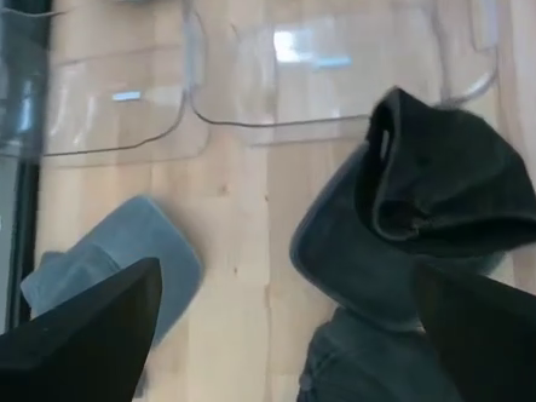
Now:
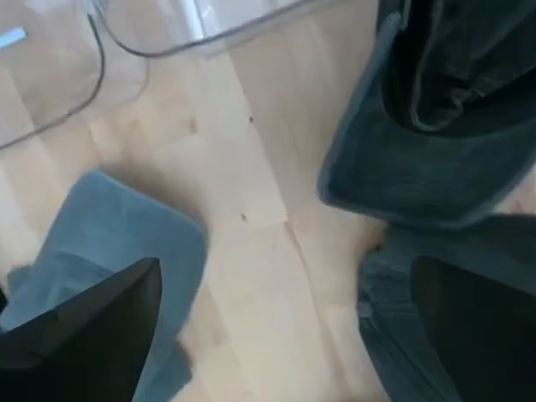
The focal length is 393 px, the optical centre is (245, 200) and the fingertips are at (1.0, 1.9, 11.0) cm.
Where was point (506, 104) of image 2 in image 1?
[454, 241]
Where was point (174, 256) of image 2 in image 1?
[172, 276]
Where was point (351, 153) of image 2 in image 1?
[322, 233]
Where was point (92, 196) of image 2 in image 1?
[134, 211]
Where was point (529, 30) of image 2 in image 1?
[485, 195]
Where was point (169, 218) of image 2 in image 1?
[181, 246]
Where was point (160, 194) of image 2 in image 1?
[181, 227]
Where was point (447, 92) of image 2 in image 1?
[410, 218]
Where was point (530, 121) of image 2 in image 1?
[468, 259]
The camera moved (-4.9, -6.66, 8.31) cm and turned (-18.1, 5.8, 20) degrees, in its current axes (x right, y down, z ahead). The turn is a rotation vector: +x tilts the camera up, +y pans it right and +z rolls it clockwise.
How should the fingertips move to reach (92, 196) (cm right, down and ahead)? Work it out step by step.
Match in image 1: (134, 211)
Lens distortion: small
Without the rotation = (134, 211) rotated by (18.1, -5.8, -20) degrees = (75, 132)
Shift in y = 132 - 196 = -64 px
Pixels from centre = 132 - 200 = -68 px
Depth = (focal length * move down - pixels from centre * move ahead) / shift = (393 * (-6.66) - (-68) * 8.31) / (-64) = (-2617.38 - (-565.08)) / (-64) = -2052.3 / (-64) = 32.1 cm
Right of the camera = (x - centre x) * depth / focal length = (92 - 245) * 32.1 / 393 = -12.5 cm
Down from the camera = (y - centre y) * depth / focal length = (196 - 200) * 32.1 / 393 = -0.3 cm
From the fingertips = (right, down, depth) - fingertips = (-12.5, -0.3, 32.1) - (1.0, 1.9, 11.0) = (-13.5, -2.2, 21.1) cm
Would closing now pinch that exact spot? no
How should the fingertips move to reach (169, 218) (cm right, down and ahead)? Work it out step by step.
Match in image 1: (181, 246)
Lens distortion: small
Without the rotation = (181, 246) rotated by (18.1, -5.8, -20) degrees = (138, 150)
Shift in y = 150 - 218 = -68 px
Pixels from centre = 150 - 200 = -50 px
Depth = (focal length * move down - pixels from centre * move ahead) / shift = (393 * (-6.66) - (-50) * 8.31) / (-68) = (-2617.38 - (-415.5)) / (-68) = -2201.88 / (-68) = 32.4 cm
Right of the camera = (x - centre x) * depth / focal length = (169 - 245) * 32.4 / 393 = -6.3 cm
Down from the camera = (y - centre y) * depth / focal length = (218 - 200) * 32.4 / 393 = 1.5 cm
From the fingertips = (right, down, depth) - fingertips = (-6.3, 1.5, 32.4) - (1.0, 1.9, 11.0) = (-7.3, -0.4, 21.4) cm
Would closing now pinch that exact spot? no
